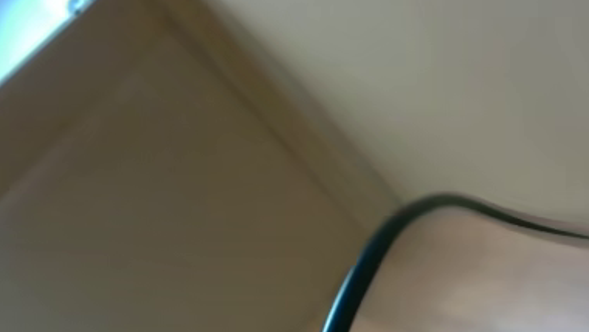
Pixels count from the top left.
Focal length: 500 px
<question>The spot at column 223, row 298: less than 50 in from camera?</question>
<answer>Yep</answer>
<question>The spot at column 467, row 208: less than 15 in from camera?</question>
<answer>Nope</answer>
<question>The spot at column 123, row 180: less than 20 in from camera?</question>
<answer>Nope</answer>
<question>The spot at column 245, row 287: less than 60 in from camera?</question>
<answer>Yep</answer>
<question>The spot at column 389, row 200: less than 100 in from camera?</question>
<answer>Yep</answer>
